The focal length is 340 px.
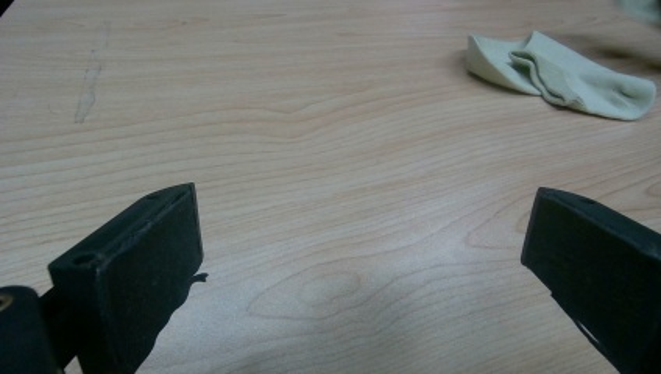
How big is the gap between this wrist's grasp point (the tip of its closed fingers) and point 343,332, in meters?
0.05

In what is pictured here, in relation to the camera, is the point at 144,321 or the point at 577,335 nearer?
the point at 144,321

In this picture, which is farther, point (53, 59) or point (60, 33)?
point (60, 33)

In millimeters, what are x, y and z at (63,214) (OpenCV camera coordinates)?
(-119, 12, 150)

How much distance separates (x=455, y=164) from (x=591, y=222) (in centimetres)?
12.1

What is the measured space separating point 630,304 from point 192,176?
16.8 cm

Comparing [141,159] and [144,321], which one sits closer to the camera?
[144,321]

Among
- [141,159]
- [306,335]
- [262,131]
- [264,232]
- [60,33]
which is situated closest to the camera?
[306,335]

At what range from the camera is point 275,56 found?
268 millimetres

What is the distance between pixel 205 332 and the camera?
0.12 meters

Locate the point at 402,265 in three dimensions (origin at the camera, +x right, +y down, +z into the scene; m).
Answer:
(0.030, 0.033, 0.142)

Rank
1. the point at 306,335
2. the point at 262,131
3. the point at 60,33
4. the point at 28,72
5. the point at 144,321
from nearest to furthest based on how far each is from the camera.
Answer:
the point at 144,321 < the point at 306,335 < the point at 262,131 < the point at 28,72 < the point at 60,33

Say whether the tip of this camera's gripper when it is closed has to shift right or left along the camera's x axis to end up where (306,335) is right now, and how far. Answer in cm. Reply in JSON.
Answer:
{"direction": "left", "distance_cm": 1.8}

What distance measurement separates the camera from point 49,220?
0.481 feet

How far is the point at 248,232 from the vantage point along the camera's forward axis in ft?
0.49

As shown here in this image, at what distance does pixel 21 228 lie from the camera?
14.3cm

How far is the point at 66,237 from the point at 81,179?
0.04m

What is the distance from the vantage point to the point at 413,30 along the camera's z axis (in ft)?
1.07

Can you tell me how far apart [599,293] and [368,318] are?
7.5 centimetres

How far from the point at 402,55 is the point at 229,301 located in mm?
240

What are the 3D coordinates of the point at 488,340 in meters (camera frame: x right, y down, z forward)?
(0.058, 0.056, 0.122)

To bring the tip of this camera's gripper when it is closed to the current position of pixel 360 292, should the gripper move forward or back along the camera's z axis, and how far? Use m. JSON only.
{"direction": "forward", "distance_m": 0.019}

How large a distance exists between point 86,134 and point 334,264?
0.16m

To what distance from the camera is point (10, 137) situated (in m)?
0.18

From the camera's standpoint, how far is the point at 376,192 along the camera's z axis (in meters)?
0.17

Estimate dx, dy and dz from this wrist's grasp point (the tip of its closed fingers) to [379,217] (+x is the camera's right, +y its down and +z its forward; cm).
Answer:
(1.3, 0.7, 4.6)

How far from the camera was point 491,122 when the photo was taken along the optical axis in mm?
221
